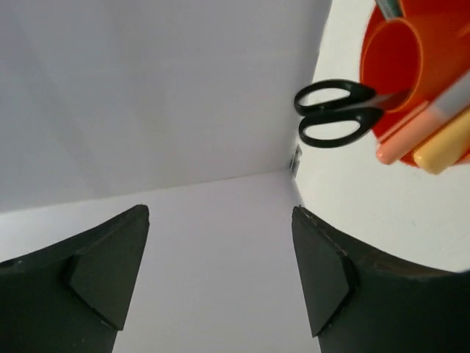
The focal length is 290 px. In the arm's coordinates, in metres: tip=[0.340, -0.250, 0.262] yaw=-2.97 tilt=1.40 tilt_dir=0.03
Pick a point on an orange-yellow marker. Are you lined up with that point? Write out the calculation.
Orange-yellow marker: at (444, 143)
Going straight down, the gripper lands: right of the image
Offset right in the image ≈ -0.019 m
Offset up in the image ≈ 0.013 m
Image right, in the arm's axes = (cos(yaw), sin(yaw)) = (cos(-2.97), sin(-2.97)) = (-0.985, -0.171)
Image up, in the arm's axes = (-sin(yaw), cos(yaw)) = (0.171, -0.985)
Move = offset right * image right + offset up * image up = -0.019 * (-0.985, -0.171) + 0.013 * (0.171, -0.985) = (0.021, -0.010) m
Target = tip + move = (0.340, -0.250) + (0.021, -0.010) = (0.361, -0.260) m
Distance to move = sqrt(0.021^2 + (-0.010)^2) = 0.023 m
Lined up (within 0.02 m)? 0.023 >= 0.02, so no
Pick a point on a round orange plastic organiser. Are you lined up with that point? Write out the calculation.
Round orange plastic organiser: at (440, 51)
Going straight down, the gripper lands: right of the image
Offset right in the image ≈ -0.050 m
Offset up in the image ≈ 0.055 m
Image right, in the arm's axes = (cos(yaw), sin(yaw)) = (cos(-2.97), sin(-2.97)) = (-0.985, -0.171)
Image up, in the arm's axes = (-sin(yaw), cos(yaw)) = (0.171, -0.985)
Move = offset right * image right + offset up * image up = -0.050 * (-0.985, -0.171) + 0.055 * (0.171, -0.985) = (0.059, -0.046) m
Target = tip + move = (0.340, -0.250) + (0.059, -0.046) = (0.399, -0.296) m
Distance to move = sqrt(0.059^2 + (-0.046)^2) = 0.075 m
Lined up (within 0.02 m)? 0.075 >= 0.02, so no
